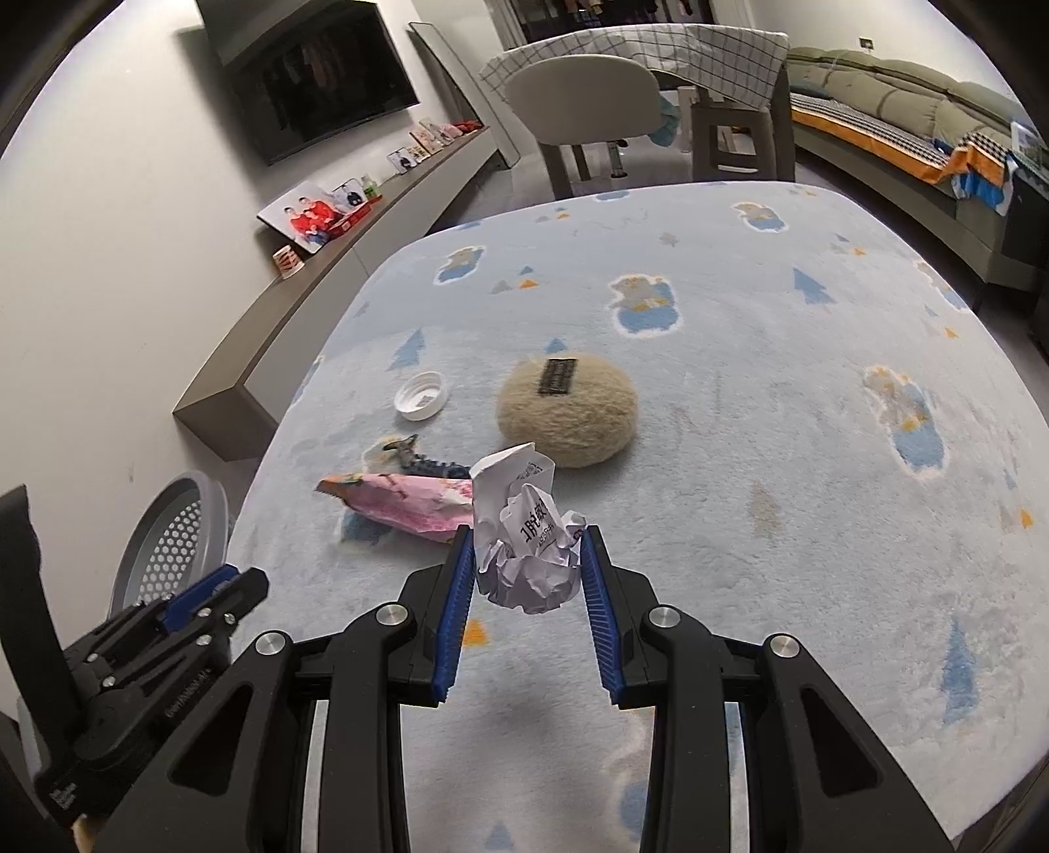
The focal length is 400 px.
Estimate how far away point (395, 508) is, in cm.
20.6
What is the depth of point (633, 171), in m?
1.831
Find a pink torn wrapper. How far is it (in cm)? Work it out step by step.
Pixel: (427, 508)
Edge pixels: (393, 527), (396, 474)
Size in the image = sqrt((396 - 393)^2 + (527 - 474)^2) = 53 px
Real size ≈ 2.8 cm
Distance = focal length * real size / size in the image = 400 * 2.8 / 53 = 21.1 cm
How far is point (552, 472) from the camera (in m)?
0.129
